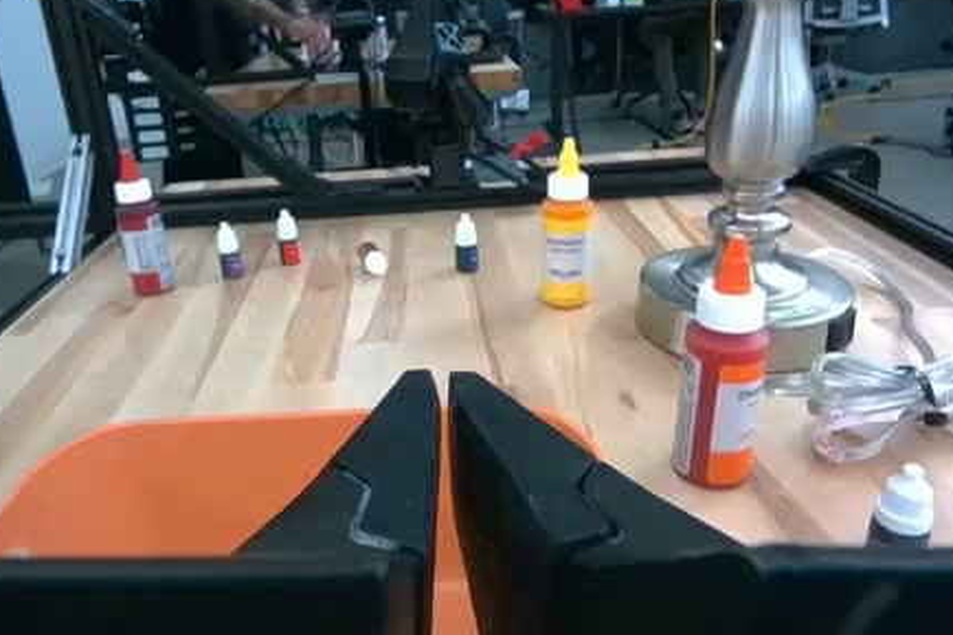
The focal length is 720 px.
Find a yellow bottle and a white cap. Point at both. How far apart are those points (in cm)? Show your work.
Yellow bottle: at (567, 190), depth ~ 48.9 cm
White cap: at (903, 513), depth ~ 26.9 cm
Difference in the image plane ~ 16.9 cm
Depth difference = 48.9 - 26.9 = 22.0 cm
Total distance = sqrt(difference in the image plane**2 + depth difference**2) = sqrt(16.9**2 + 22.0**2) = 27.7 cm
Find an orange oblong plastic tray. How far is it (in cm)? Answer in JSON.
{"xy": [161, 488], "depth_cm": 28.2}
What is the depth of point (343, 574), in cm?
3.6
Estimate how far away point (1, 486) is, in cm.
38.1
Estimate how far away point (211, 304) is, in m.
0.580
